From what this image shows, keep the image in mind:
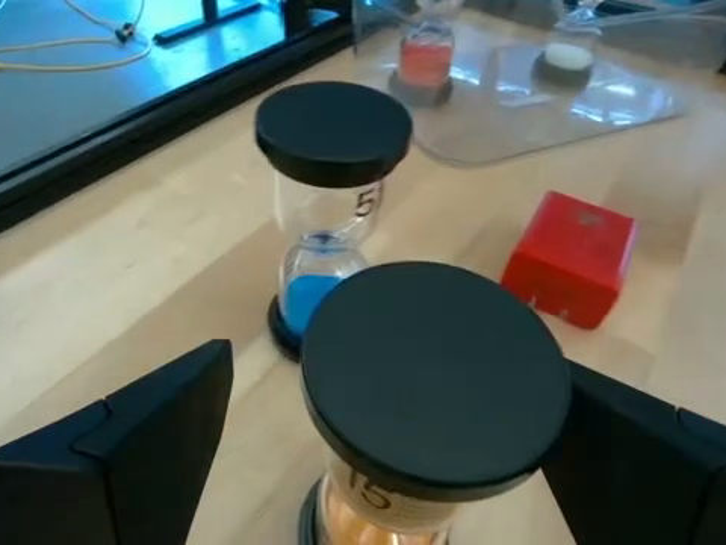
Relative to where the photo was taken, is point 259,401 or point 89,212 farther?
point 89,212

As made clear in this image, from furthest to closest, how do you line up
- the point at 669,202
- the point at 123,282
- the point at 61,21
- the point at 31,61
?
the point at 61,21 > the point at 31,61 > the point at 669,202 > the point at 123,282

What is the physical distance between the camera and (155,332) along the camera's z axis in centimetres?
20.0

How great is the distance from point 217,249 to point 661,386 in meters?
0.206

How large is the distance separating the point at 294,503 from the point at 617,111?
36.4cm

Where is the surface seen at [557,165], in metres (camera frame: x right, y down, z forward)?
(0.122, -0.067, 0.320)

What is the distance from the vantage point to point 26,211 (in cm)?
23.9

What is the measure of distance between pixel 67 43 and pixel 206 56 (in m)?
0.710

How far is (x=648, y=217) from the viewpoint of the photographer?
290mm

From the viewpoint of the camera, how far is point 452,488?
2.79 inches

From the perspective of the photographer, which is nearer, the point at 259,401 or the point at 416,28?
the point at 259,401

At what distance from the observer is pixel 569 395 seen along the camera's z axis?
8.5cm

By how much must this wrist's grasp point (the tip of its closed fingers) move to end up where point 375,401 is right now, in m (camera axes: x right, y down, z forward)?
(0.000, 0.001, -0.031)

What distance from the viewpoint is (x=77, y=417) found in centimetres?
6.6

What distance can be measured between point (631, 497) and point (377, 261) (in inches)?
7.01

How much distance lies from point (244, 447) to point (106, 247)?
128 millimetres

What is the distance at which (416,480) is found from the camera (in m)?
0.071

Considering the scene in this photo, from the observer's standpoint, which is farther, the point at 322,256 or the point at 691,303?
the point at 691,303

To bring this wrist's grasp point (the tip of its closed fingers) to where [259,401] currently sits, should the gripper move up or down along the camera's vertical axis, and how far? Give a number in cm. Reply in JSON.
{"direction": "down", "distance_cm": 2.9}

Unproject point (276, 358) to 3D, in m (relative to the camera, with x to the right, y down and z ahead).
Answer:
(-0.036, 0.035, 0.198)

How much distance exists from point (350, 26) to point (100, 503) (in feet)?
1.449

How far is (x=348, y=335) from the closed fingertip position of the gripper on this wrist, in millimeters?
25

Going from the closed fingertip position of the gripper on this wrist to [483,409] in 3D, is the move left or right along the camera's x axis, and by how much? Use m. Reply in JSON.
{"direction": "right", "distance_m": 0.018}

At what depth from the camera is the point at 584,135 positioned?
1.147 feet

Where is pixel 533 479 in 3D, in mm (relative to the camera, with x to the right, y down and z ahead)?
(59, 72, 175)

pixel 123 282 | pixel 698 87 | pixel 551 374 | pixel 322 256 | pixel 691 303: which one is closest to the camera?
pixel 551 374

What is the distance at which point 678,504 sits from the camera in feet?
0.214
